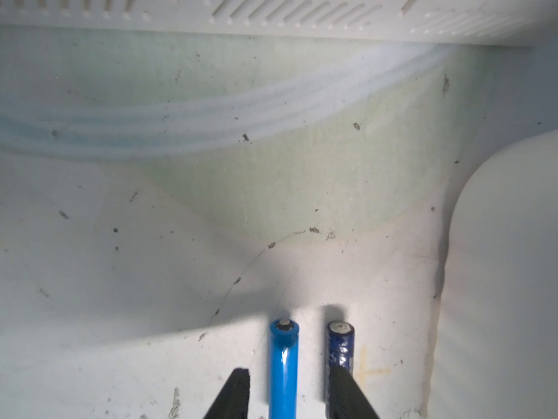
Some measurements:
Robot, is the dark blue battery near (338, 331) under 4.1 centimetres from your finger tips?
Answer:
yes
